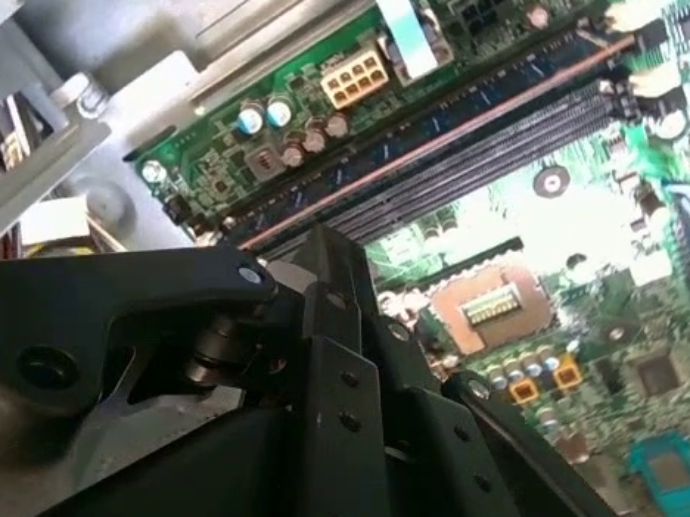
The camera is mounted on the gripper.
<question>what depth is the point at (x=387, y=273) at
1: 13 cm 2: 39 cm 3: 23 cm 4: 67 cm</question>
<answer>3</answer>
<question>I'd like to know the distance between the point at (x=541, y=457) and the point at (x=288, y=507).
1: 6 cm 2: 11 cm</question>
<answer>1</answer>
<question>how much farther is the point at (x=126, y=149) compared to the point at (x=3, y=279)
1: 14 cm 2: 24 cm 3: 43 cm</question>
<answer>1</answer>
